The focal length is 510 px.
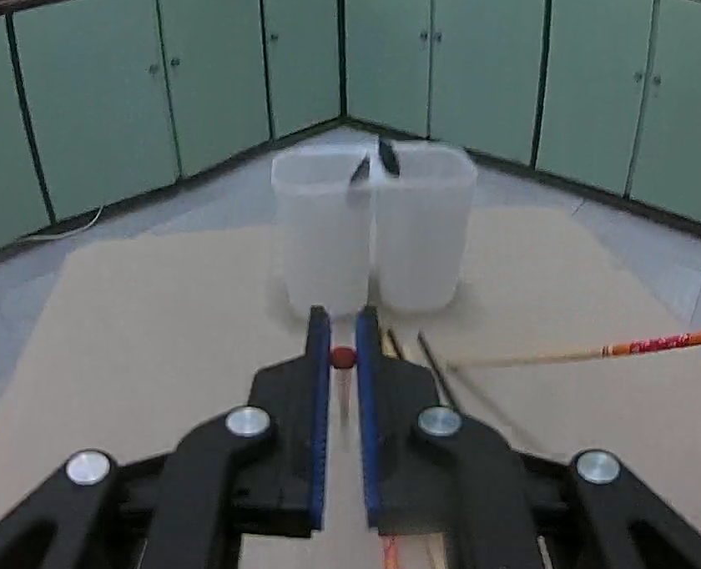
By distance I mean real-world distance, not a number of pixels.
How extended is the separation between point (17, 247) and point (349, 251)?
1.53 m

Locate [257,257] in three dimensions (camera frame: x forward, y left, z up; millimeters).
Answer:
(503, 92, 26)

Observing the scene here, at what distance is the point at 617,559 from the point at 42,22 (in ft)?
5.34

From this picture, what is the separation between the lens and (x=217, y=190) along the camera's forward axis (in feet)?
5.89

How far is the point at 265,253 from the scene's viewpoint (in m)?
0.51

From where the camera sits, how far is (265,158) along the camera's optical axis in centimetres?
203.0

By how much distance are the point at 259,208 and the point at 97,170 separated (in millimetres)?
563

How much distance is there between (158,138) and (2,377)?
97.0 centimetres

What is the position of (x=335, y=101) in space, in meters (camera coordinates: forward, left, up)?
(2.214, 0.069, 0.825)

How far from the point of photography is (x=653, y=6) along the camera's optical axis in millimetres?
1167

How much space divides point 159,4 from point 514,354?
1552 mm

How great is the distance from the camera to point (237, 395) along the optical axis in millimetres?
359

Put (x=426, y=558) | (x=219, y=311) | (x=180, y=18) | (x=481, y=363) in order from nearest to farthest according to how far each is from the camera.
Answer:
1. (x=426, y=558)
2. (x=481, y=363)
3. (x=219, y=311)
4. (x=180, y=18)

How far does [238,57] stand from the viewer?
171.5cm

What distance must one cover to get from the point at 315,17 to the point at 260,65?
35.5 centimetres

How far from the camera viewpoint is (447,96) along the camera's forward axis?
1866 mm

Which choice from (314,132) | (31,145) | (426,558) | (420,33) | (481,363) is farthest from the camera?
(314,132)

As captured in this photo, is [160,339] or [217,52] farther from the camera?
[217,52]

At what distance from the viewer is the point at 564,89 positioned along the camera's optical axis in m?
1.52

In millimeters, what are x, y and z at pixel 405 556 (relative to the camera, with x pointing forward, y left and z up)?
(257, -31, -154)

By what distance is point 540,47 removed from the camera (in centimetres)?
150.2

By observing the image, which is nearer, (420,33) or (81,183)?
(81,183)

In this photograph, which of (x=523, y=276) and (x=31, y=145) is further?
(x=31, y=145)
